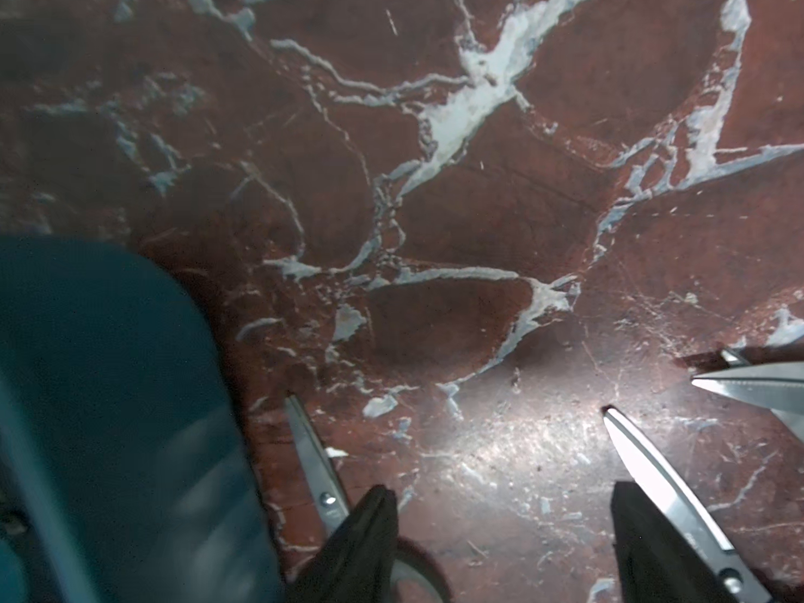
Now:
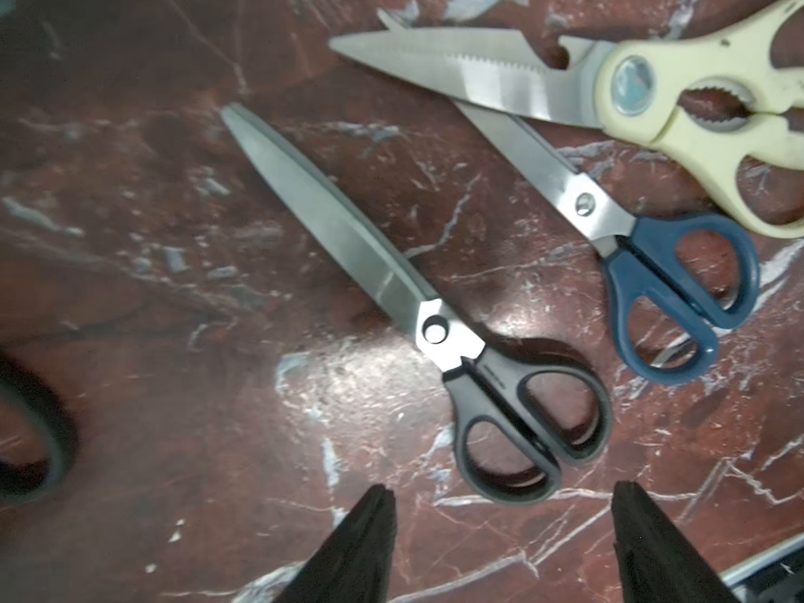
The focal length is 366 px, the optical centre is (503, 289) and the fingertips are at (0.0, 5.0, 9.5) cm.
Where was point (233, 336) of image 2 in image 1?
[567, 561]
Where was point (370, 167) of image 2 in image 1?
[691, 447]
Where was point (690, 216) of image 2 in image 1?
out of view
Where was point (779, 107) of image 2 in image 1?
out of view
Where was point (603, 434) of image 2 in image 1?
out of view
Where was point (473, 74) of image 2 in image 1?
[794, 395]
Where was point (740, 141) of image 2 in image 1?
out of view
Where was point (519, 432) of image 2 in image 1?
out of view
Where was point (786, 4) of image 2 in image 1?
out of view
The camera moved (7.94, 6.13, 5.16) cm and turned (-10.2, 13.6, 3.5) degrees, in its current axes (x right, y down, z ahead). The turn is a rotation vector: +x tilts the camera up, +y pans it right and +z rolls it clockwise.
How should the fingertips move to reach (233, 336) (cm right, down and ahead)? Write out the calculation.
Same point in image 1: (567, 561)
Lens distortion: small
Without the rotation = (567, 561) rotated by (10.2, -13.6, -3.5) degrees = (490, 466)
Parallax in x = 490 - 233 = 257 px
Pixels from centre = 490 - 503 = -13 px
Depth = (focal length * move right - pixels from centre * move ahead) / parallax = (366 * 7.94 - (-13) * 5.16) / 257 = (2906.04 - (-67.08)) / 257 = 2973.12 / 257 = 11.6 cm
Right of the camera = (x - centre x) * depth / focal length = (233 - 503) * 11.6 / 366 = -8.6 cm
Down from the camera = (y - centre y) * depth / focal length = (336 - 289) * 11.6 / 366 = 1.5 cm
Offset = (right, down, depth) - fingertips = (-8.6, 1.5, 11.6) - (0.0, 5.0, 9.5) = (-8.6, -3.5, 2.1) cm
Would closing now pinch that exact spot? no
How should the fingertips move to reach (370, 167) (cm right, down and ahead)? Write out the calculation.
Same point in image 1: (691, 447)
Lens distortion: small
Without the rotation = (691, 447) rotated by (10.2, -13.6, -3.5) degrees = (591, 357)
Parallax in x = 591 - 370 = 221 px
Pixels from centre = 591 - 503 = 88 px
Depth = (focal length * move right - pixels from centre * move ahead) / parallax = (366 * 7.94 - 88 * 5.16) / 221 = (2906.04 - 454.08) / 221 = 2451.96 / 221 = 11.1 cm
Right of the camera ~ -4.0 cm
Down from the camera ~ -3.5 cm
Offset = (right, down, depth) - fingertips = (-4.0, -3.5, 11.1) - (0.0, 5.0, 9.5) = (-4.0, -8.5, 1.6) cm
Would closing now pinch that exact spot? no
